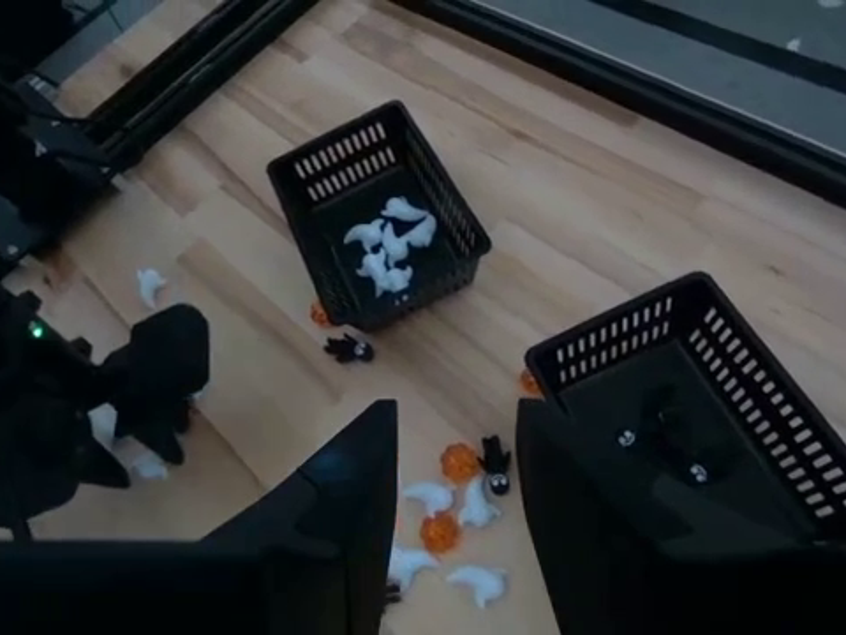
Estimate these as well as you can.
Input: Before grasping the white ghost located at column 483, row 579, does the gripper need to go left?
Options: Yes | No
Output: No
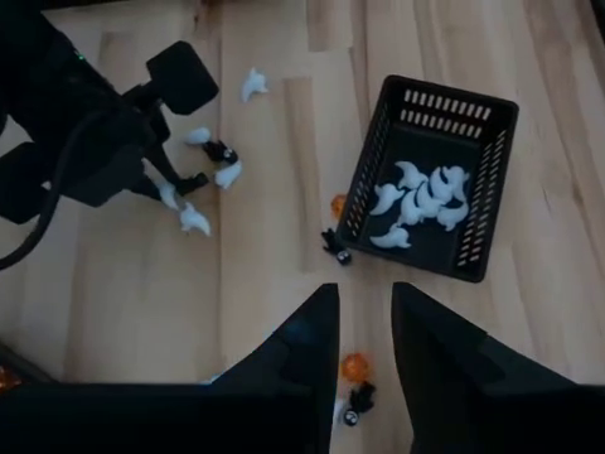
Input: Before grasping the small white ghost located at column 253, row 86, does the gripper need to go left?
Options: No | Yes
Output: Yes
